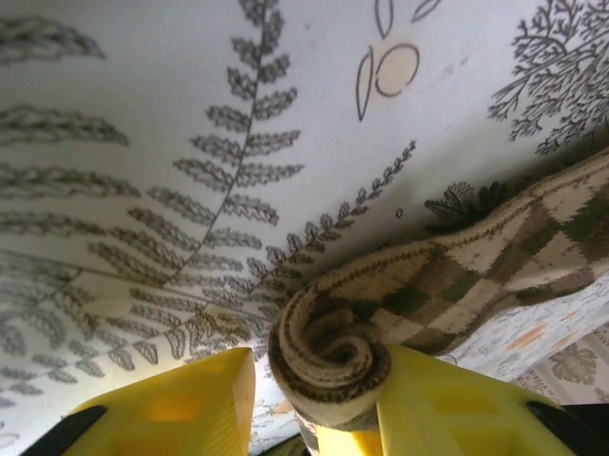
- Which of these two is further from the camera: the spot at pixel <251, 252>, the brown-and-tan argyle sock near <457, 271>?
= brown-and-tan argyle sock near <457, 271>
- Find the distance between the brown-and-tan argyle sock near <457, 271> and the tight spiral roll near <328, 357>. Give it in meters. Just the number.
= 0.037
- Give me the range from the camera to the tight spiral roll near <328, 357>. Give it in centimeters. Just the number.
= 8.4
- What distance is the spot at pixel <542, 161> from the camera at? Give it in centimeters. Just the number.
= 8.9
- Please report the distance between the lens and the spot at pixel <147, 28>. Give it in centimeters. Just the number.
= 3.5
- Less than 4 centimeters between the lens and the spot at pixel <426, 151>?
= No
